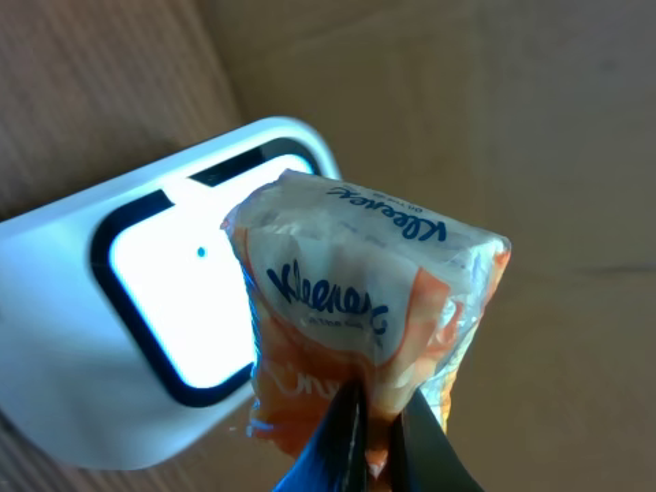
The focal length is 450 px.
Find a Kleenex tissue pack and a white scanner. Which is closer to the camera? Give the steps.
Kleenex tissue pack: at (362, 293), depth ≈ 8.3 cm
White scanner: at (70, 275), depth ≈ 12.1 cm
Comparison: 8.3 < 12.1
Closer: Kleenex tissue pack
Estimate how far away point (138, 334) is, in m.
0.132
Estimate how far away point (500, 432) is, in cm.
30.0
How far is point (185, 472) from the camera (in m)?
0.209
